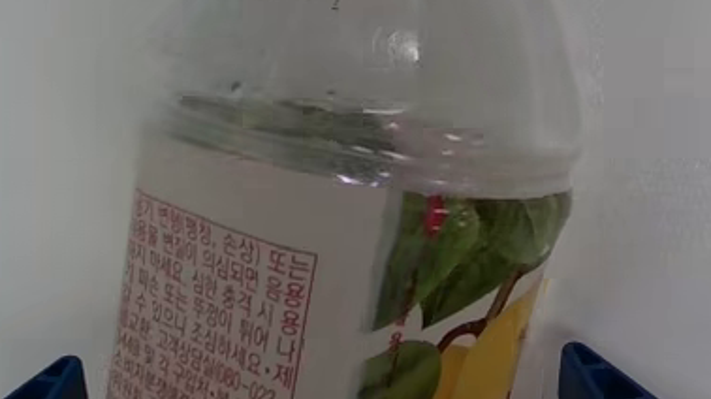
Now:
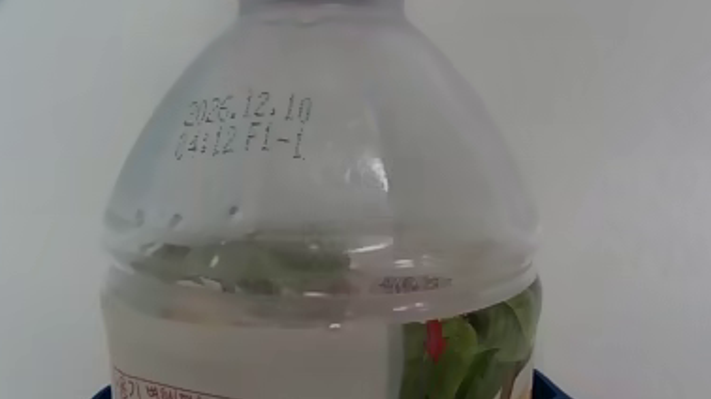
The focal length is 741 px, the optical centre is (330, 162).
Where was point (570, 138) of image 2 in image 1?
out of view
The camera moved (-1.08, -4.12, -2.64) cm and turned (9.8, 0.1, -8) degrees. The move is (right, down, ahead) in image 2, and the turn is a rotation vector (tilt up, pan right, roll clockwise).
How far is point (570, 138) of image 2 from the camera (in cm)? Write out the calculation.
In image 1: out of view, so can't triangulate
Depth by eye: about 15.9 cm
